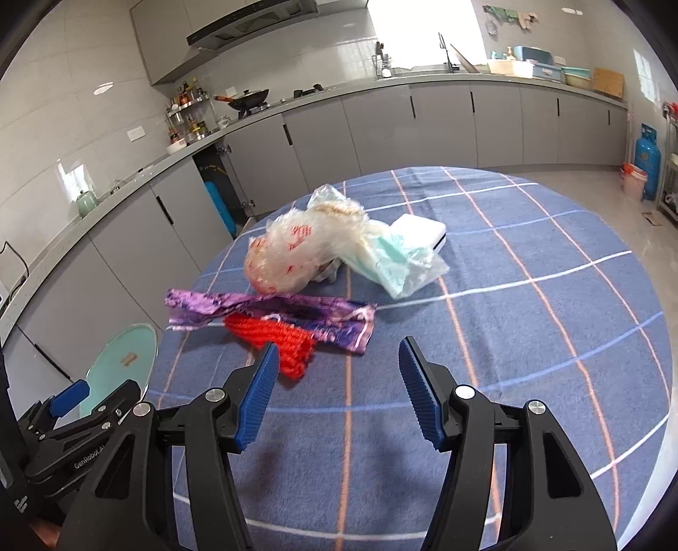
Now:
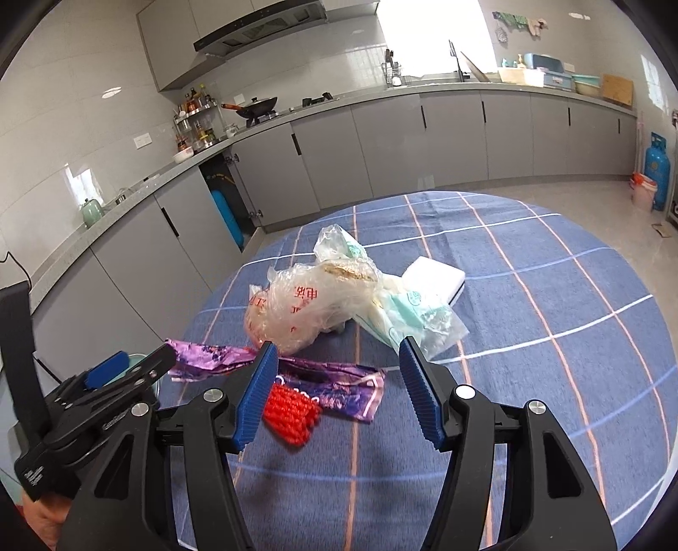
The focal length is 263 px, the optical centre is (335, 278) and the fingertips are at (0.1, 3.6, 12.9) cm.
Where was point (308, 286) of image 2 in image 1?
[303, 224]
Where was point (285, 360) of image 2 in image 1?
[281, 297]
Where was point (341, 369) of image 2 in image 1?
[334, 305]
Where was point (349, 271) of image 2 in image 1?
[339, 209]
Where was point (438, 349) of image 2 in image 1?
[421, 282]
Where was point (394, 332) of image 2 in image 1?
[381, 266]
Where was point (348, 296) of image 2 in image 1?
[338, 234]
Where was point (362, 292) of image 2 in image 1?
[350, 229]
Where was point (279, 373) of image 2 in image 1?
[276, 313]
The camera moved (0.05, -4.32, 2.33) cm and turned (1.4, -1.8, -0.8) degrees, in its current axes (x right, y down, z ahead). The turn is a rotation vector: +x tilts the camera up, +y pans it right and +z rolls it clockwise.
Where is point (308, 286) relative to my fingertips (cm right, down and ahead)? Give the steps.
Match in image 1: (303, 224)
Lens distortion: small
Corrected for the turn = (303, 224) rotated by (-1.4, 1.8, 0.8) degrees = (312, 230)
Parallax in y = 230 - 286 = -56 px
Pixels from centre = 230 - 278 = -48 px
Depth = (focal length * move down - pixels from centre * move ahead) / parallax = (263 * (-4.32) - (-48) * 2.33) / (-56) = (-1136.16 - (-111.84)) / (-56) = -1024.32 / (-56) = 18.3 cm
Right of the camera = (x - centre x) * depth / focal length = (308 - 335) * 18.3 / 263 = -1.9 cm
Down from the camera = (y - centre y) * depth / focal length = (286 - 278) * 18.3 / 263 = 0.6 cm
From the fingertips = (right, down, depth) - fingertips = (-1.9, 0.6, 18.3) - (0.1, 3.6, 12.9) = (-2.0, -3.0, 5.4) cm
Would the fingertips close on that exact spot? no
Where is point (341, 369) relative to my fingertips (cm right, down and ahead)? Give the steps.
Match in image 1: (334, 305)
Lens distortion: too large to triangulate
Estimated depth: about 19.6 cm
Right of the camera: about 0.5 cm
Down from the camera: about 7.1 cm
From the fingertips = (right, down, depth) - fingertips = (0.5, 7.1, 19.6) - (0.1, 3.6, 12.9) = (0.4, 3.5, 6.7) cm
Would the fingertips close on that exact spot? no
